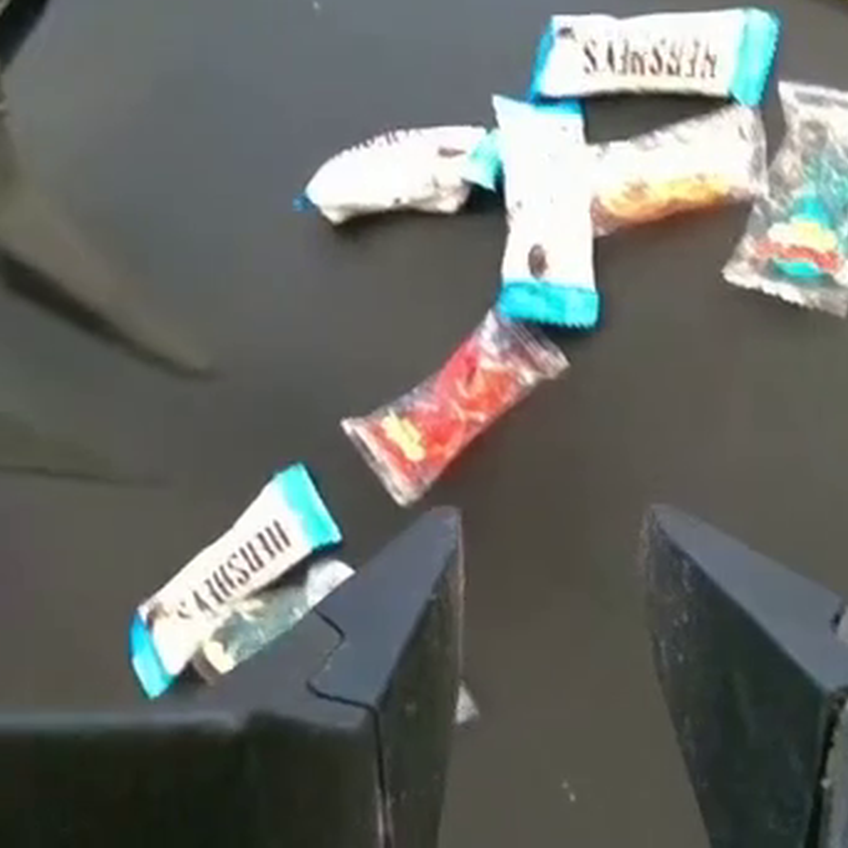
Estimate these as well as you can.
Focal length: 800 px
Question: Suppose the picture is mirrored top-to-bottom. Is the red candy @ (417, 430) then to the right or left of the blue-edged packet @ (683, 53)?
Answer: left

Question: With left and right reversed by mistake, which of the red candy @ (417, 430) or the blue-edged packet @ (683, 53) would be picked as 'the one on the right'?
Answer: the red candy

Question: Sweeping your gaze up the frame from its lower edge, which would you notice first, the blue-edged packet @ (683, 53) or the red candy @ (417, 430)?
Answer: the red candy

